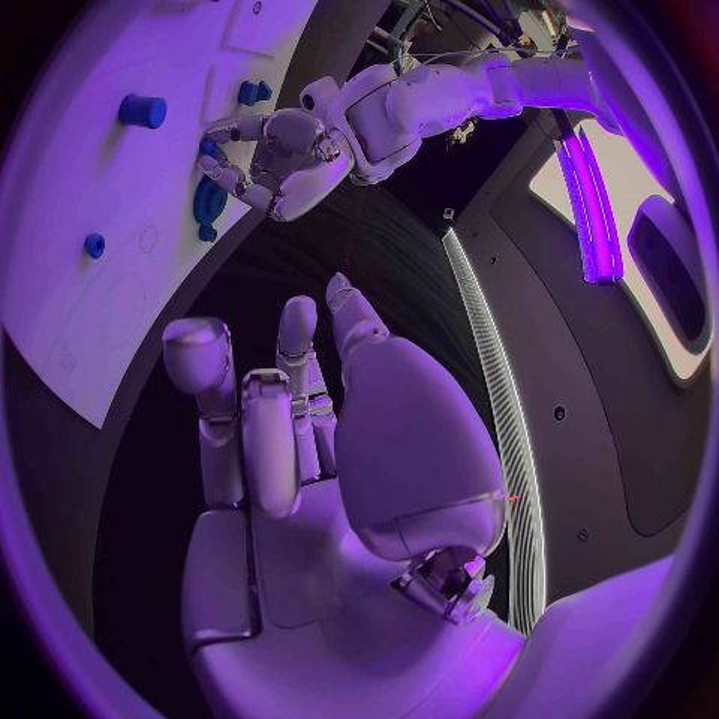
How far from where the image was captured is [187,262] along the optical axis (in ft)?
0.629

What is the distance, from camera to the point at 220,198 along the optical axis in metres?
0.188

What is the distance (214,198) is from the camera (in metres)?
0.175
